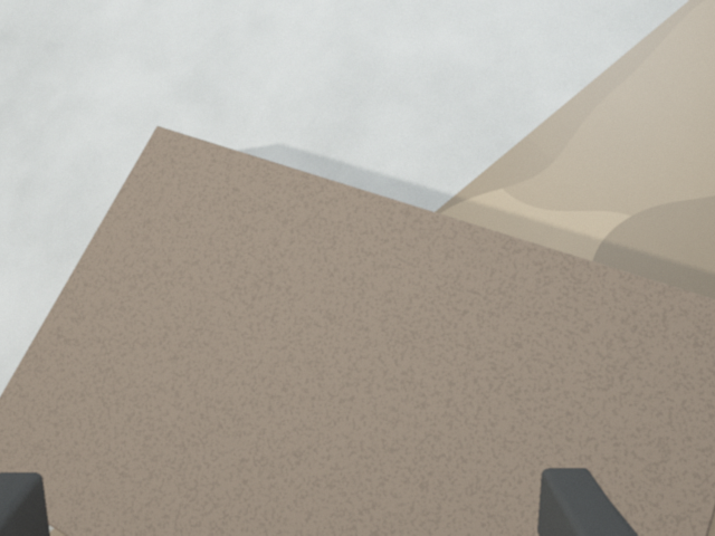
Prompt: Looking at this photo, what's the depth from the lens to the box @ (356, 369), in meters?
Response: 0.212 meters.

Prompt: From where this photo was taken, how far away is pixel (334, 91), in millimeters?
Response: 288 millimeters.

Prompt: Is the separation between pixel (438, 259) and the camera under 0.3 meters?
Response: Yes.

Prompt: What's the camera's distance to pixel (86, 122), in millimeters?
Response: 315 millimeters.

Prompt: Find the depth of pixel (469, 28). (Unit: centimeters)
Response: 28.3 centimeters.

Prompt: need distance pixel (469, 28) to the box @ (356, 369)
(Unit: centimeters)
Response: 16.1 centimeters.

